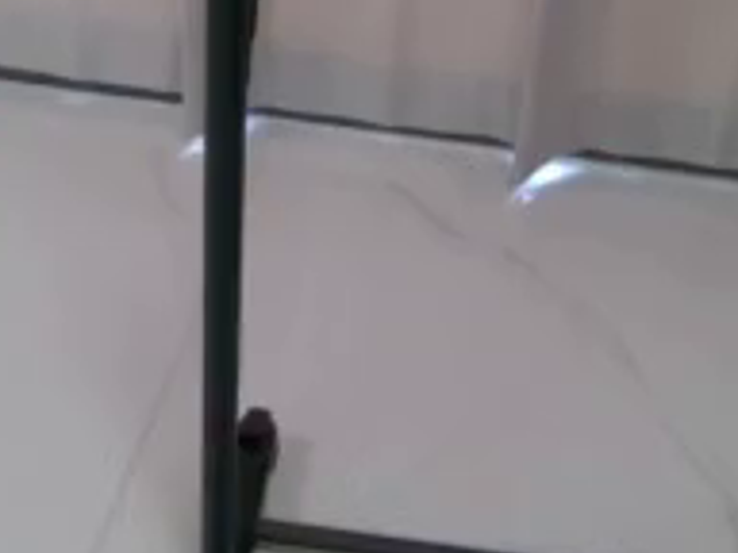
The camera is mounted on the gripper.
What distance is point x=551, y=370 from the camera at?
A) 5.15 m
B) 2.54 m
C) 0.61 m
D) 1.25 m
D
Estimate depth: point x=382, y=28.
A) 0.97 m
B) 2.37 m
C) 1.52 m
C
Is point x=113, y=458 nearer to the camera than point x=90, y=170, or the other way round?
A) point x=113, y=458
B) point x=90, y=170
A
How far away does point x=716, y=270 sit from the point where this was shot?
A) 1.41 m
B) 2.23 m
A
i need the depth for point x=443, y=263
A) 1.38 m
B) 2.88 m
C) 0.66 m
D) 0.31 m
A
